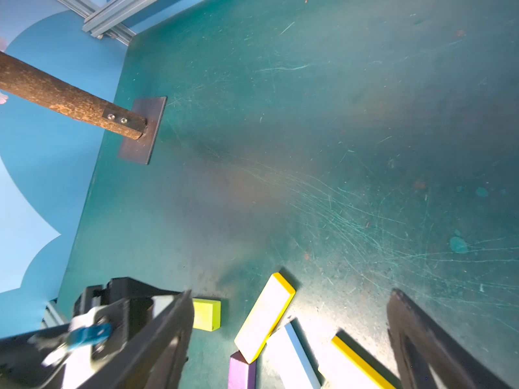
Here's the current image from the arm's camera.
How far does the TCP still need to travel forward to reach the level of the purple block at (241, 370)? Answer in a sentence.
Moving straight along its axis, the tool tip reaches the level of the purple block at (241, 370) after 7.2 centimeters.
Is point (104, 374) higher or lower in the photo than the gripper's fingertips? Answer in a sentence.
In the photo, point (104, 374) appears lower than the gripper's fingertips.
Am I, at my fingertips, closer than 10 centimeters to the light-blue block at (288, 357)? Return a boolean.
False
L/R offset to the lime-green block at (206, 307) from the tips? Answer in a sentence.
The left/right gap between the gripper fingers and the lime-green block at (206, 307) measures 10.5 centimeters to the left.
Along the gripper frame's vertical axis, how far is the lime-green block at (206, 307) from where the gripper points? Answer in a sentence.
The up/down move of the end effector in its own frame that lines it up with the lime-green block at (206, 307) is 17.4 centimeters down.
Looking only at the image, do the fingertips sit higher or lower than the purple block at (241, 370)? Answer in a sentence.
The fingertips are higher in the image.
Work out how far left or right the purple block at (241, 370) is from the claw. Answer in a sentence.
In the left-right direction, the purple block at (241, 370) is displaced from the claw by 5.1 centimeters to the left.
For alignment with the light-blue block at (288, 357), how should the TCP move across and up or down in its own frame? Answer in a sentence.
To center the light-blue block at (288, 357) on the tool axis, the gripper moves 0.3 centimeters to the right and 16.4 centimeters down.
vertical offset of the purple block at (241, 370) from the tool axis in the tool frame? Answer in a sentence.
For the arm to point straight at the purple block at (241, 370), its up/down shift in the gripper frame is 19.8 centimeters down.
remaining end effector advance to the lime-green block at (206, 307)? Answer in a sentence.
Projected onto the approach axis, the distance from the fingertips to the lime-green block at (206, 307) comes to 12.8 centimeters.
